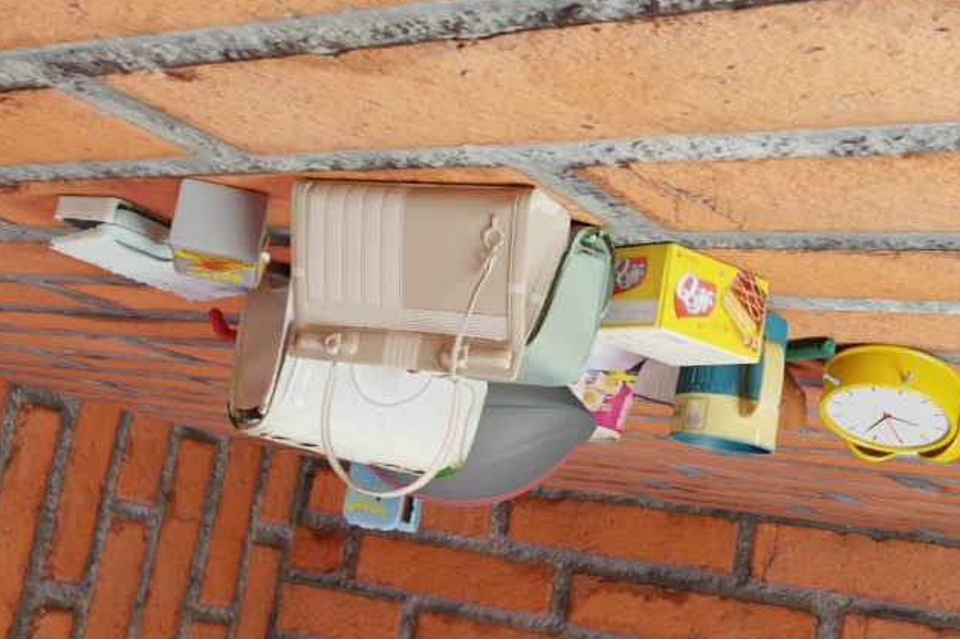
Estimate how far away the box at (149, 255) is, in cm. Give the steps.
Edges: (56, 217), (240, 288)
Physical span ≈ 16.6 cm
Span in pixels = sqrt((240 - 56)^2 + (288 - 217)^2) = 197 px
Focal length ≈ 1400 px
Depth = focal length * physical span / span in pixels = 1400 * 16.6 / 197 = 118.0 cm
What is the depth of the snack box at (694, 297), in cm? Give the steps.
Edges: (607, 304), (767, 304)
Physical span ≈ 11.2 cm
Span in pixels = 767 - 607 = 160 px
Depth = focal length * physical span / span in pixels = 1400 * 11.2 / 160 = 98.0 cm
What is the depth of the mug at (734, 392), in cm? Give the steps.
Edges: (767, 312), (767, 454)
Physical span ≈ 11.0 cm
Span in pixels = 454 - 312 = 142 px
Depth = focal length * physical span / span in pixels = 1400 * 11.0 / 142 = 108.5 cm
